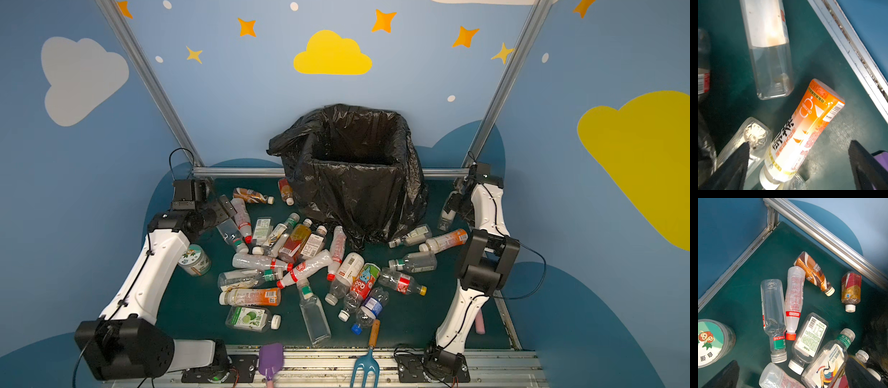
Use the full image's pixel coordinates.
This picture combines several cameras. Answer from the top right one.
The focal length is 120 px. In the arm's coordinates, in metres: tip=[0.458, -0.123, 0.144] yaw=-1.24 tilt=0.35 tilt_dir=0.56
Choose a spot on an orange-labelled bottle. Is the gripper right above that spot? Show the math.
Orange-labelled bottle: pixel (808, 129)
Where the gripper would land: (798, 109)
Error right in the image ≈ 0.014 m
Error up in the image ≈ -0.023 m
Image right, in the arm's axes = (cos(yaw), sin(yaw)) = (cos(-1.24), sin(-1.24)) = (0.325, -0.946)
Image up, in the arm's axes = (-sin(yaw), cos(yaw)) = (0.946, 0.325)
Move = error right * image right + error up * image up = 0.014 * (0.325, -0.946) + (-0.023) * (0.946, 0.325) = (-0.017, -0.021) m
Target = tip + move = (0.458, -0.123) + (-0.017, -0.021) = (0.441, -0.144) m
Distance to move = sqrt((-0.017)^2 + (-0.021)^2) = 0.027 m
Lined up (within 0.02 m)? 0.027 >= 0.02, so no
